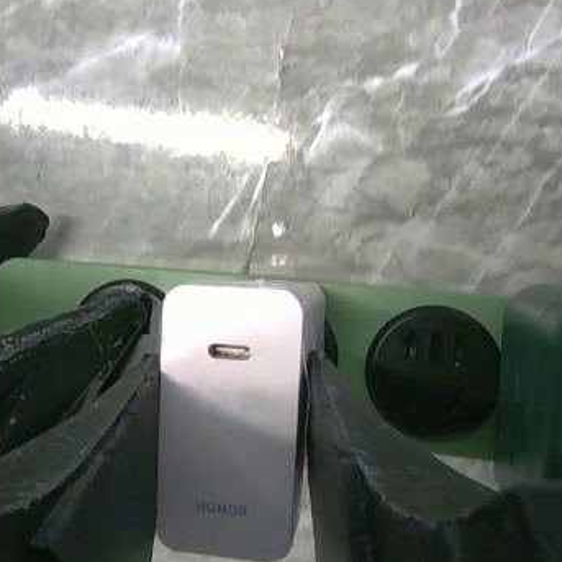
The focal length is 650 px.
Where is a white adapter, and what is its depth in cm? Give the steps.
Location: (236, 343)
Endpoints: (231, 556), (244, 283)
Apparent span = √((244 - 231)² + (556 - 283)²) = 273 px
Real span ≈ 5.4 cm
Depth = focal length · real span / apparent span = 650 · 5.4 / 273 = 12.9 cm
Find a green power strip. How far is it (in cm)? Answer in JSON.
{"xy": [33, 290], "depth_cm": 19.9}
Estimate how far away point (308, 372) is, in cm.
13.4
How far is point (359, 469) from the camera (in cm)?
8.3
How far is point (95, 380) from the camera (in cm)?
17.4
